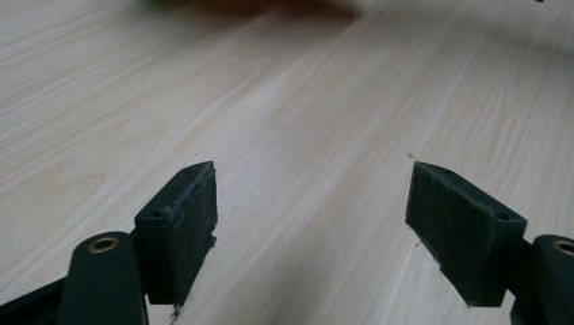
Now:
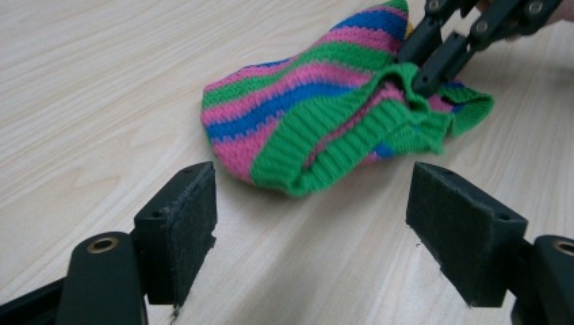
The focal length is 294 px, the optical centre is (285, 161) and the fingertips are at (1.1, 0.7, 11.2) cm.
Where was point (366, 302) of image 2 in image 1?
[373, 313]
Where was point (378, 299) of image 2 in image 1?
[386, 309]
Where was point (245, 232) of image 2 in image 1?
[242, 235]
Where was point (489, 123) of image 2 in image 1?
[505, 116]
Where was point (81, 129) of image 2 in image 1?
[65, 121]
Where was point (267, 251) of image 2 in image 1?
[266, 256]
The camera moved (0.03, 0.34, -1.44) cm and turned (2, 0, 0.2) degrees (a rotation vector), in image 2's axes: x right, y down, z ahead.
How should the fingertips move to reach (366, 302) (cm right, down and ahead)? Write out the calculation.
In image 1: (373, 313)
Lens distortion: small
Without the rotation = (373, 313) rotated by (-2, 0, -0.2) degrees = (375, 326)
Disparity in y = 326 - 302 = 24 px
Pixels from centre = 326 - 161 = 165 px
Depth = (focal length * move down - pixels from centre * move ahead) / disparity = (294 * 0.34 - 165 * (-1.44)) / 24 = (99.96 - (-237.6)) / 24 = 337.56 / 24 = 14.1 cm
Right of the camera = (x - centre x) * depth / focal length = (366 - 285) * 14.1 / 294 = 3.9 cm
Down from the camera = (y - centre y) * depth / focal length = (302 - 161) * 14.1 / 294 = 6.8 cm
Offset = (right, down, depth) - fingertips = (3.9, 6.8, 14.1) - (1.1, 0.7, 11.2) = (2.8, 6.1, 2.9) cm
Would closing now pinch that exact spot? no
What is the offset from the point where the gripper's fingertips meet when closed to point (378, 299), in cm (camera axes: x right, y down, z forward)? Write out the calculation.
In image 1: (386, 309)
Lens distortion: small
Without the rotation = (386, 309) rotated by (-2, 0, -0.2) degrees = (388, 322)
Disparity in y = 322 - 299 = 23 px
Pixels from centre = 322 - 161 = 161 px
Depth = (focal length * move down - pixels from centre * move ahead) / disparity = (294 * 0.34 - 161 * (-1.44)) / 23 = (99.96 - (-231.84)) / 23 = 331.8 / 23 = 14.4 cm
Right of the camera = (x - centre x) * depth / focal length = (378 - 285) * 14.4 / 294 = 4.6 cm
Down from the camera = (y - centre y) * depth / focal length = (299 - 161) * 14.4 / 294 = 6.8 cm
Offset = (right, down, depth) - fingertips = (4.6, 6.8, 14.4) - (1.1, 0.7, 11.2) = (3.5, 6.1, 3.2) cm
Would closing now pinch that exact spot? no
